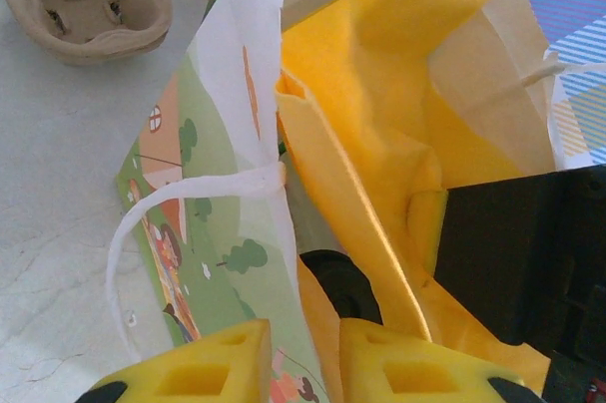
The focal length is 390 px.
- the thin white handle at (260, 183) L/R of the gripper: Left.
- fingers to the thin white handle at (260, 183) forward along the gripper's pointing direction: 1.6 cm.
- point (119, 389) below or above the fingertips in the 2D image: Below.
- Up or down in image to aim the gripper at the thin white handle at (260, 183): Up.
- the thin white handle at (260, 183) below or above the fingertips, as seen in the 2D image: Above.
